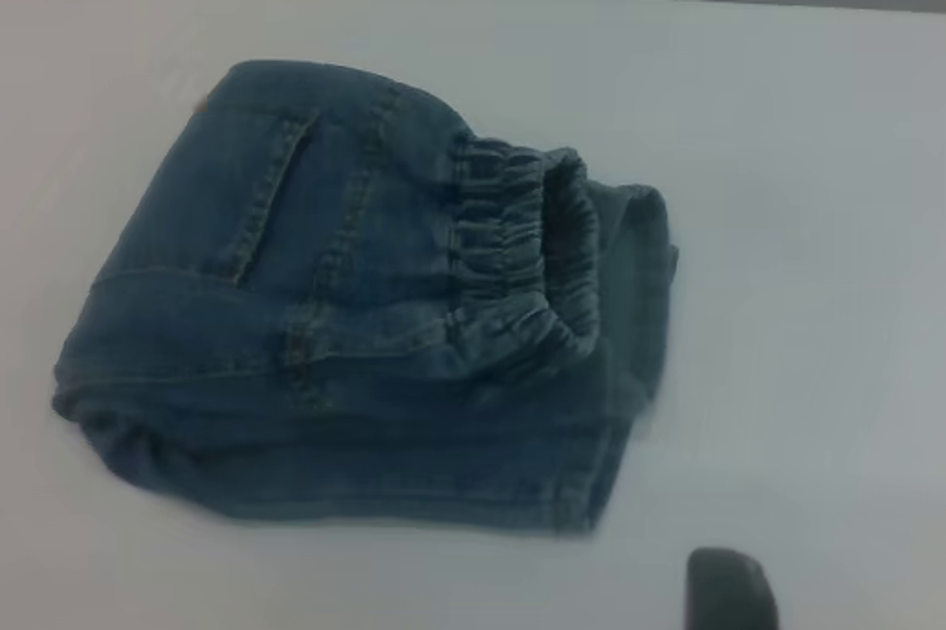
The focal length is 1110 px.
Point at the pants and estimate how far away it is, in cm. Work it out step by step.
Pixel: (358, 297)
Edges: (300, 519), (459, 117)
Size in the image = sqrt((459 - 300)^2 + (519 - 117)^2) = 432 px
Real size: about 18.5 cm
Distance from the camera = focal length * real size / size in the image = 1110 * 18.5 / 432 = 47.5 cm
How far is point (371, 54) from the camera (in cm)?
72.6
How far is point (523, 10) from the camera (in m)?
0.755
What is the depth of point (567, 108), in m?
0.679
